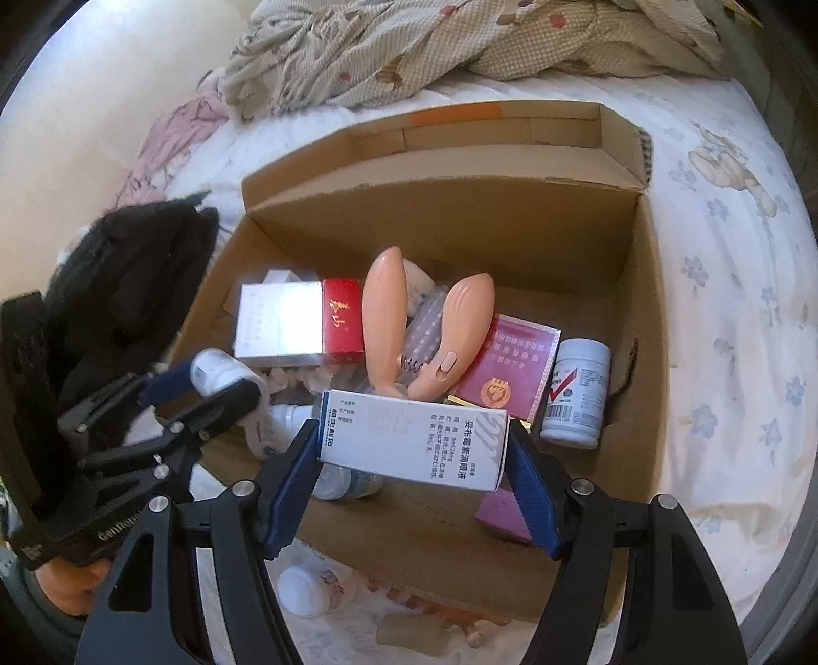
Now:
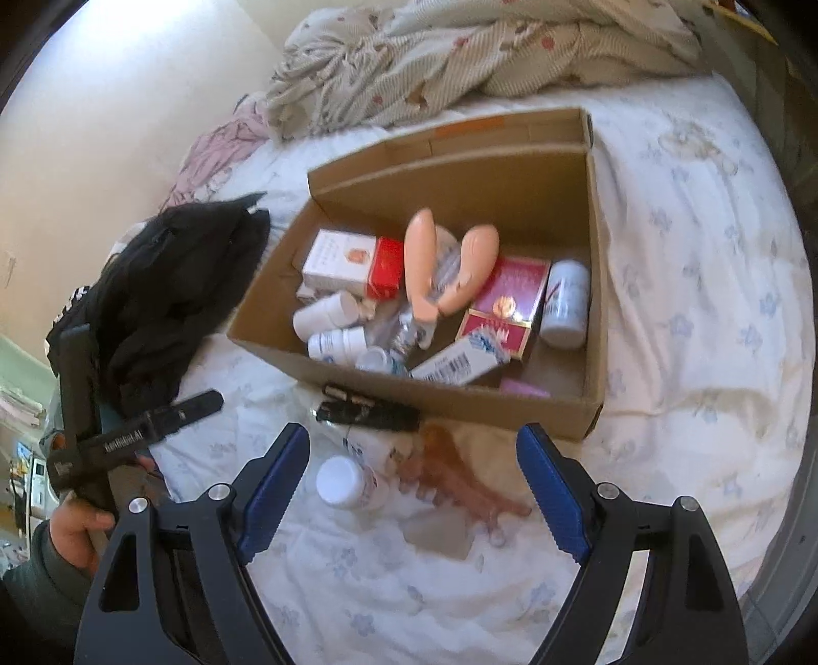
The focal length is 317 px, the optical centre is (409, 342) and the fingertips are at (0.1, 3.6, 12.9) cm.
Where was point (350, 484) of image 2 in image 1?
[313, 601]
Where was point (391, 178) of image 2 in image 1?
[348, 195]
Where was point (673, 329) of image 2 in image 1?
[695, 425]
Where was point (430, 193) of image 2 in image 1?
[402, 218]
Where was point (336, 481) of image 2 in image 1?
[298, 595]
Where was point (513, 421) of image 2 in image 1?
[494, 570]
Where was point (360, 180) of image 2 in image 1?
[309, 194]
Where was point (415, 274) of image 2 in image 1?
[378, 350]
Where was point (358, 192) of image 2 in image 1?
[307, 210]
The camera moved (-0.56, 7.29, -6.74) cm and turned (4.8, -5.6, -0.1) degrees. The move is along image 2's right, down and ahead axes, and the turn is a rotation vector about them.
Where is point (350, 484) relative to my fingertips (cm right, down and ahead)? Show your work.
Match in image 1: (313, 601)
Lens distortion: too large to triangulate
Depth ~ 19.6 cm
Right of the camera ~ -3.9 cm
Down from the camera ~ 9.6 cm
From the fingertips = (right, down, depth) - fingertips = (-3.9, 9.6, 19.6) - (0.1, 3.6, 12.9) = (-4.0, 6.0, 6.7) cm
Is that point where the fingertips would close? no
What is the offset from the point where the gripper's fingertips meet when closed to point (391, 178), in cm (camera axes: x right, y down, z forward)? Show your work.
Match in image 1: (348, 195)
Lens distortion: too large to triangulate
Depth ~ 26.3 cm
Right of the camera ~ -1.6 cm
Down from the camera ~ -15.1 cm
From the fingertips = (right, down, depth) - fingertips = (-1.6, -15.1, 26.3) - (0.1, 3.6, 12.9) = (-1.7, -18.7, 13.4) cm
Is that point where the fingertips would close? no
